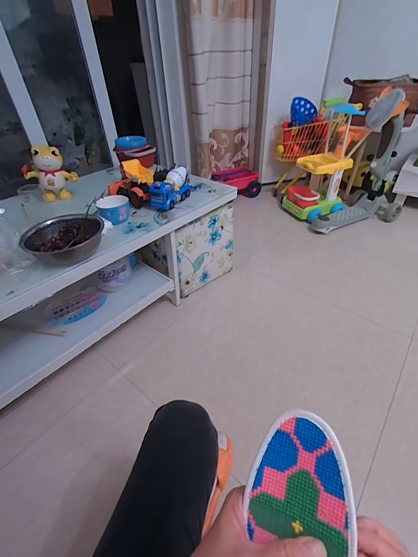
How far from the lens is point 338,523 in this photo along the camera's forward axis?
0.604 feet

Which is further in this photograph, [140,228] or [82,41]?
[82,41]

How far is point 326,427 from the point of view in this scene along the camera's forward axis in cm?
20.1

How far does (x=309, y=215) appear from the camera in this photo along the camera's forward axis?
1.78 m

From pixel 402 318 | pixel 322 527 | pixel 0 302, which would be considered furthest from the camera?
pixel 402 318

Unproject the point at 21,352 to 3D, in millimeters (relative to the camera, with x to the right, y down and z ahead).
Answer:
(-592, 233, 866)

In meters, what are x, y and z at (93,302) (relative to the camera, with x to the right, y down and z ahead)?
(-0.444, 0.092, 1.054)

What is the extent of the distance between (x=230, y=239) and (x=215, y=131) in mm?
1188

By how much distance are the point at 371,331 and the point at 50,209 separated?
52.72 inches

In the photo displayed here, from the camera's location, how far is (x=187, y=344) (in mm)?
1084

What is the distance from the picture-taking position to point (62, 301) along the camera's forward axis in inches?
41.37

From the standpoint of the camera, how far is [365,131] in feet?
5.29

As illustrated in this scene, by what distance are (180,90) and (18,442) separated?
6.503 ft

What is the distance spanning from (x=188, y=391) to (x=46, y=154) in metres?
1.02

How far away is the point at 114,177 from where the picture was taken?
1438 mm

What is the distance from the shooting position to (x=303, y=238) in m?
1.75

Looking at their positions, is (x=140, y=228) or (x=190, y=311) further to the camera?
(x=190, y=311)

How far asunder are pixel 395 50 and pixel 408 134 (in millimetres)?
528

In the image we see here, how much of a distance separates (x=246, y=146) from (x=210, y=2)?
887 mm

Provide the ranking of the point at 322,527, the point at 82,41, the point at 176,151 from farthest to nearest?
the point at 176,151 → the point at 82,41 → the point at 322,527

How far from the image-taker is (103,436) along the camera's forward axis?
0.80m

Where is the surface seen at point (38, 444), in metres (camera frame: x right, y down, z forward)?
(-0.507, 0.492, 0.814)
